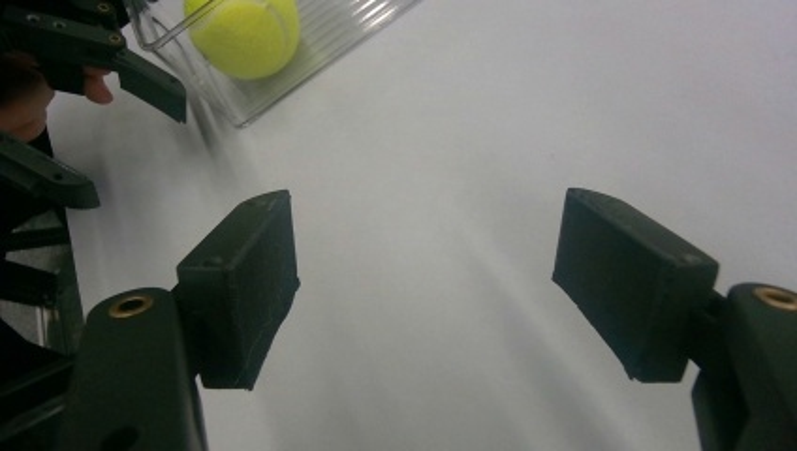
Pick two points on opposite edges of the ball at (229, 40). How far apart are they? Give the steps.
Real size ≈ 6.2 cm
Edges: (192, 40), (299, 40)
Apparent size = 299 - 192 = 107 px
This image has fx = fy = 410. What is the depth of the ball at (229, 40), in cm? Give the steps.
Distance = focal length · real size / apparent size = 410 · 6.2 / 107 = 23.8 cm
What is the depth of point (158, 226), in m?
0.259
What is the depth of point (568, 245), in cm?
9.9
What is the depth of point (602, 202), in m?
0.093
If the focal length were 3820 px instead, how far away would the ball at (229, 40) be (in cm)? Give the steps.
Distance = focal length · real size / apparent size = 3820 · 6.2 / 107 = 221.3 cm
